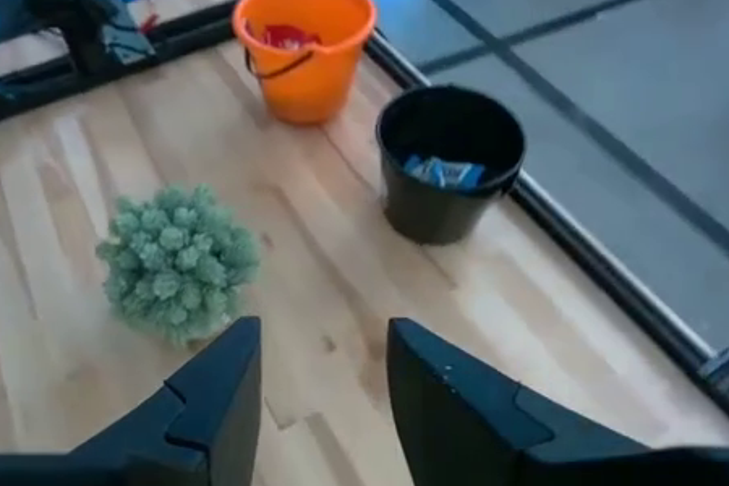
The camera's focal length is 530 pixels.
Looking down from my wrist, is the spiky green plant off to my left? (Y/N) Y
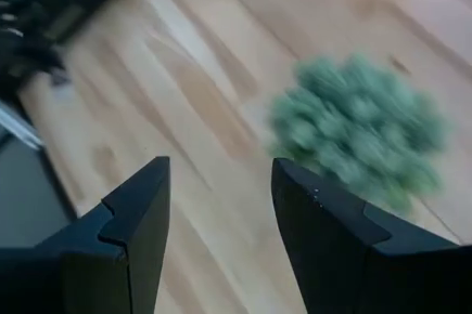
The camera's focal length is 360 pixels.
Looking down from my wrist, is the spiky green plant off to my left? (Y/N) N
